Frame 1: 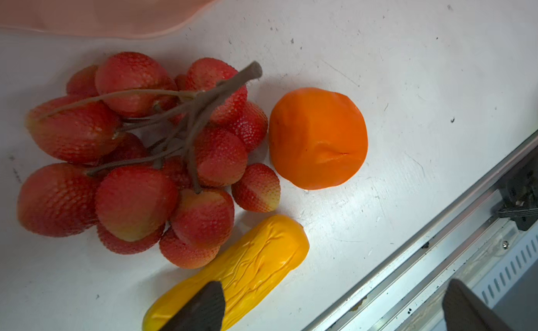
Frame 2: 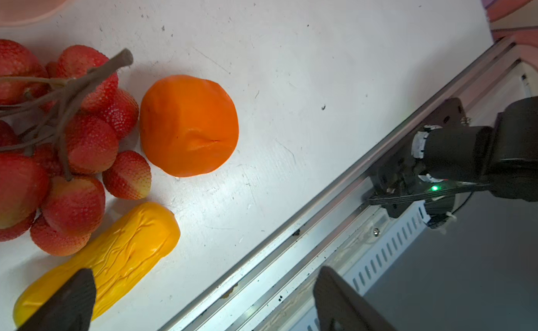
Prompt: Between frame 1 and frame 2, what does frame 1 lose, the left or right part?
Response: Right

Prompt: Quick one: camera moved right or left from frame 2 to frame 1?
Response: Left

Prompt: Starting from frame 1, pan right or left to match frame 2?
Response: Right

